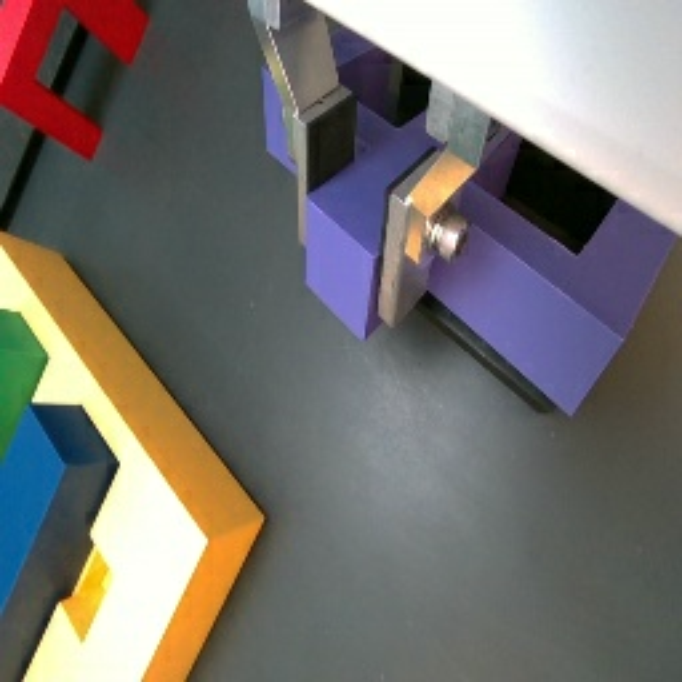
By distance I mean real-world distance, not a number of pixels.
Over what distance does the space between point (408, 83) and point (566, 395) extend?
5.68 inches

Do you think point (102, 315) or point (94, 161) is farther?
point (94, 161)

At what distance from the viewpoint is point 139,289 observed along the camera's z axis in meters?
0.289

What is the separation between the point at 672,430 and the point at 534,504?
59mm

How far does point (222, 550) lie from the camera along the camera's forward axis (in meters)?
0.203

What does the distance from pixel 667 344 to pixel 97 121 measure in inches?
15.06

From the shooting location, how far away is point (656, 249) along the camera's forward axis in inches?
5.81

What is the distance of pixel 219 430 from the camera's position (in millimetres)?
254

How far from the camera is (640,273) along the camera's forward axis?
0.140m

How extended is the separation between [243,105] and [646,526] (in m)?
0.275

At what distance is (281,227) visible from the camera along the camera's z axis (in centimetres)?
25.2

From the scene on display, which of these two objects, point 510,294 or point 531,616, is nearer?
point 510,294

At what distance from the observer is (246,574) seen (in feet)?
0.779

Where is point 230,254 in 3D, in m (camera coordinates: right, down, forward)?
(-0.065, -0.043, 0.263)

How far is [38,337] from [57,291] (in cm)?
3.5

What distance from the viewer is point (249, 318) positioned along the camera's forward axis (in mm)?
254

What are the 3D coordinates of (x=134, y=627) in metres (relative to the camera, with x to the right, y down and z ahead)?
(-0.094, 0.101, 0.196)

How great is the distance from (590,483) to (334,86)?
0.163 meters

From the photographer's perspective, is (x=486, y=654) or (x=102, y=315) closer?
(x=486, y=654)

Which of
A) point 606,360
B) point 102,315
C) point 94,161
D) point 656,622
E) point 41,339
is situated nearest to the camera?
point 606,360

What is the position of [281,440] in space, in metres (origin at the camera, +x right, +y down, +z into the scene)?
(-0.030, 0.041, 0.238)

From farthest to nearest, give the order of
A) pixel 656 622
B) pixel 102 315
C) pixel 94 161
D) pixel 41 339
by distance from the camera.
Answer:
pixel 94 161, pixel 102 315, pixel 41 339, pixel 656 622

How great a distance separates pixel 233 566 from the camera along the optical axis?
0.734ft
